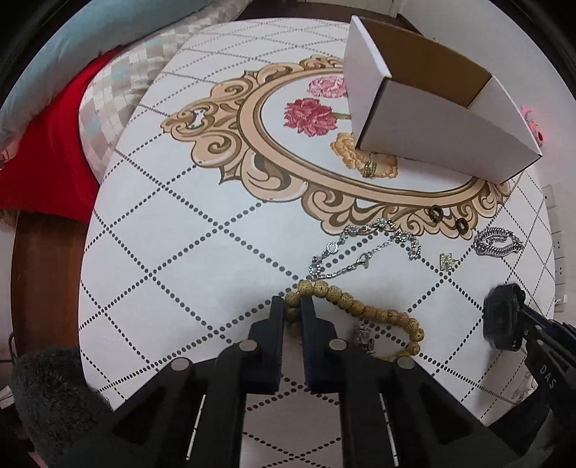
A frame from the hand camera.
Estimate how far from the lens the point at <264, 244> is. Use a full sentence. The depth of the point at <264, 244> is 137 mm.
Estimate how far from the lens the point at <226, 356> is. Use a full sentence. The depth of the point at <226, 356> is 71 mm.
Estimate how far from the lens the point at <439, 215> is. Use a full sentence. The depth of the point at <439, 215> is 142 mm.
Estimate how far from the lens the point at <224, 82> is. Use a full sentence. The depth of the point at <224, 82> is 172 mm.
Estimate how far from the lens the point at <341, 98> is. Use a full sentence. The depth of the point at <341, 98> is 166 mm.
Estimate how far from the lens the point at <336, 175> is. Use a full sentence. The depth of the point at <336, 175> is 147 mm.
